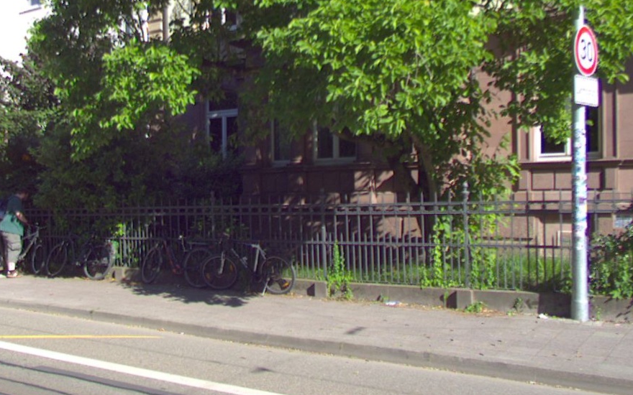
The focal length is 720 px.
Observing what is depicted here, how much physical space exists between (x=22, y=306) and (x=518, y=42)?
884cm

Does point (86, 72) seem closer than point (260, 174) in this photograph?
Yes

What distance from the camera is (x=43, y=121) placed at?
57.0 ft

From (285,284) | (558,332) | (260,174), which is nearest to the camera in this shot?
(558,332)

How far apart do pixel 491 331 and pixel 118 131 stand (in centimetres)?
736

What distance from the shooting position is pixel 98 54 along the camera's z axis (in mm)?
12462

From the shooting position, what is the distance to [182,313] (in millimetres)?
10057

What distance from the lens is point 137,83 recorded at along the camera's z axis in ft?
34.7

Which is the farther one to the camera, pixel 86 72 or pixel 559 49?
pixel 86 72

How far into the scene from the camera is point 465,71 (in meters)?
8.42

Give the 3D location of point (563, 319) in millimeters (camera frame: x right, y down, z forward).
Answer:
(2939, 1459, 9534)

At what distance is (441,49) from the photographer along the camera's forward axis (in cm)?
831

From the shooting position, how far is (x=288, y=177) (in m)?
16.2

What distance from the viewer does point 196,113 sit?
19824 millimetres

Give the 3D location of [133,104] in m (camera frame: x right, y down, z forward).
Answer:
(-2.80, -1.40, 10.74)

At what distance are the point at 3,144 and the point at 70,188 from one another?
278 centimetres

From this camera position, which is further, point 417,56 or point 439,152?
point 439,152

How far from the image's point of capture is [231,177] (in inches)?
681

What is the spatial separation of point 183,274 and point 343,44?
5.85 m

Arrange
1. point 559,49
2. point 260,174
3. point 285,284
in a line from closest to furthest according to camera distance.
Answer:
point 559,49
point 285,284
point 260,174

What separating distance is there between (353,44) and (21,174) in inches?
404

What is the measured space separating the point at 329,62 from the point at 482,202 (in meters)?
4.74

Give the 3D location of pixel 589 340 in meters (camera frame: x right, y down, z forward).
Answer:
(2.85, 1.49, 8.43)
